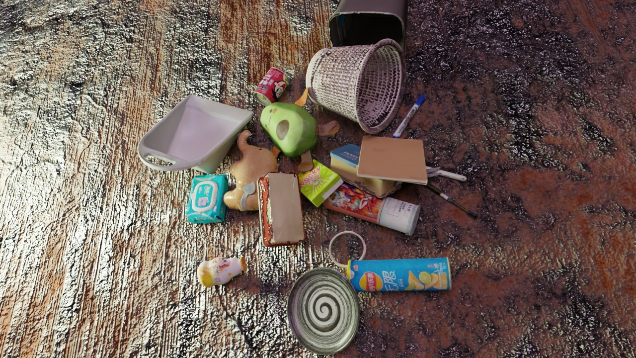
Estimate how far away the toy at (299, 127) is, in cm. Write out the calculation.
Opposite edges: (260, 119), (339, 129)
True size parallel to the image plane ≈ 20.4 cm
Size in the image = √((339 - 260)² + (129 - 119)²) = 80 px
Focal length ≈ 460 px
Distance = focal length × true size / size in the image = 460 × 20.4 / 80 = 117.3 cm
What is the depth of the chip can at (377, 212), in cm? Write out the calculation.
Opposite edges: (330, 195), (417, 222)
True size parallel to the image plane ≈ 21.0 cm
Size in the image = √((417 - 330)² + (222 - 195)²) = 91 px
Distance = focal length × true size / size in the image = 460 × 21.0 / 91 = 106.2 cm
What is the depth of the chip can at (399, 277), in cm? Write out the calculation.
Opposite edges: (347, 277), (450, 273)
True size parallel to the image plane ≈ 22.0 cm
Size in the image = √((450 - 347)² + (277 - 273)²) = 103 px
Distance = focal length × true size / size in the image = 460 × 22.0 / 103 = 98.3 cm
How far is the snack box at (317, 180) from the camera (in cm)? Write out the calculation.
Opposite edges: (330, 169), (304, 195)
True size parallel to the image plane ≈ 8.8 cm
Size in the image = √((330 - 304)² + (195 - 169)²) = 37 px
Distance = focal length × true size / size in the image = 460 × 8.8 / 37 = 109.4 cm
